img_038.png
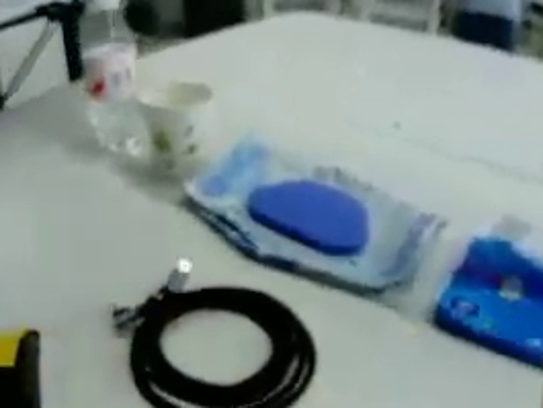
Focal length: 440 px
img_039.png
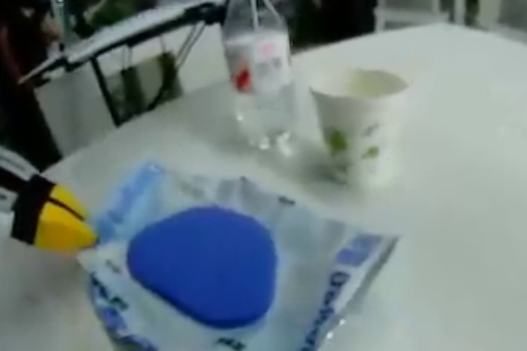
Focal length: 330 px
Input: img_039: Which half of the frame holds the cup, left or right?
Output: Right
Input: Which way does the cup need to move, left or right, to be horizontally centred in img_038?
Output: Right
